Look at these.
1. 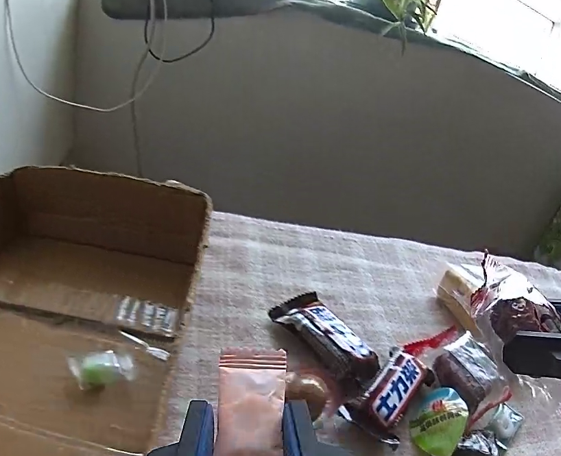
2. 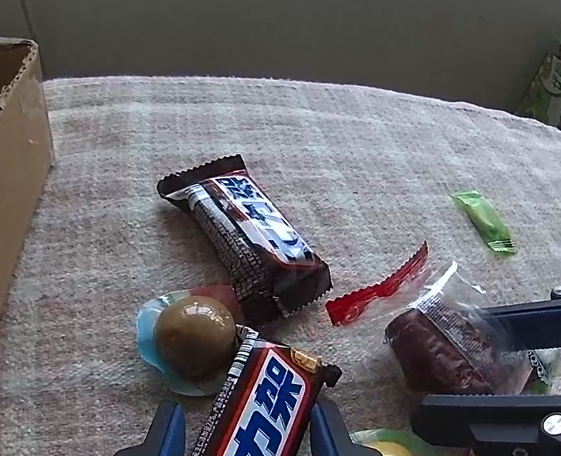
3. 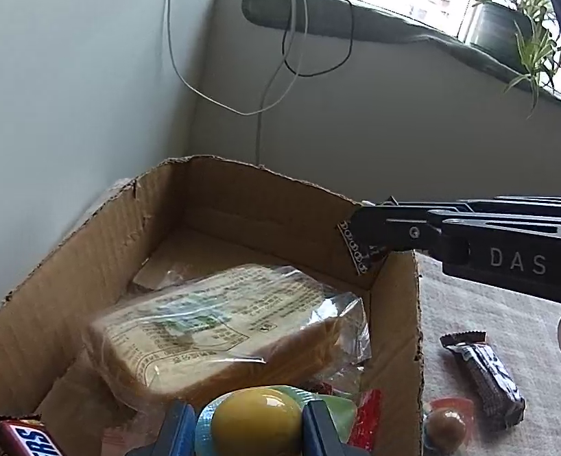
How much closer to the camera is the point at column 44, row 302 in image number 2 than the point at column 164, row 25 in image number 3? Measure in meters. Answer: 0.280m.
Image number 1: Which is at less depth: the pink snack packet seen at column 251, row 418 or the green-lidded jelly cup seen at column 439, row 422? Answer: The pink snack packet.
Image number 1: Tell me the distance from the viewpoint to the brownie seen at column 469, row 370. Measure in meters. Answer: Roughly 0.251m.
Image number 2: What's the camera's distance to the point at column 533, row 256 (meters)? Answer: Roughly 0.222m.
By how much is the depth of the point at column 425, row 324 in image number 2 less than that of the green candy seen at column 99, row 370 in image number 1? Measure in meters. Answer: 0.075m.
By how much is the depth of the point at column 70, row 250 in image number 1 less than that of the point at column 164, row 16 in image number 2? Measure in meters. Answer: 0.275m.
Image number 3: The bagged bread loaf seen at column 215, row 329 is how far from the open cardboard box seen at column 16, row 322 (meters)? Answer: Roughly 0.087m.
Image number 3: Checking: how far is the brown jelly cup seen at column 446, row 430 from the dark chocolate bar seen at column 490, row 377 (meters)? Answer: Roughly 0.062m.
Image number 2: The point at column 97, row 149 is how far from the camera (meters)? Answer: Roughly 0.198m.
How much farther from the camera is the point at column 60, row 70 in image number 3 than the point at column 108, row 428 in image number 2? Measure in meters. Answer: 0.122m.
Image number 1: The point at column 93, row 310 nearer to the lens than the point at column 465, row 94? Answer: Yep.
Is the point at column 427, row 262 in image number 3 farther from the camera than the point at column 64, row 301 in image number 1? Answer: Yep.
